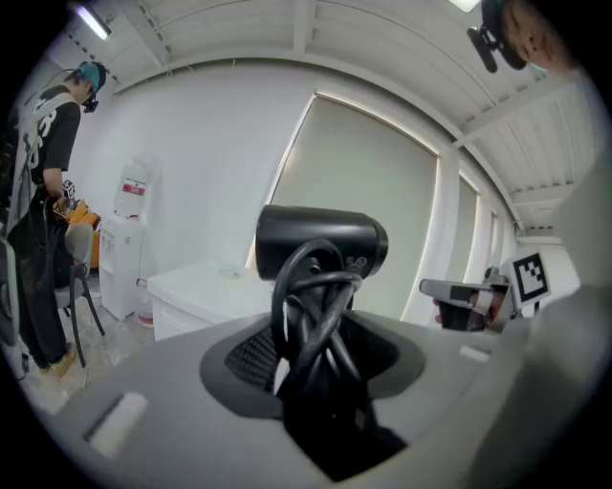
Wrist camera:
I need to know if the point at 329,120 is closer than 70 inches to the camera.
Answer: yes
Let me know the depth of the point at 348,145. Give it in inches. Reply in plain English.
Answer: It's roughly 42.6 inches from the lens.
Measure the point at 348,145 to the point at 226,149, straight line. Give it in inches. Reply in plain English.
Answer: That's roughly 38.7 inches.
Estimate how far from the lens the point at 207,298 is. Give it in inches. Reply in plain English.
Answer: It's roughly 19.0 inches from the lens.
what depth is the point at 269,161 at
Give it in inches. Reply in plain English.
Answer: Approximately 34.8 inches.
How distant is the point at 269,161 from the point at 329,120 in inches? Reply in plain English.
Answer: Estimated: 28.8 inches.
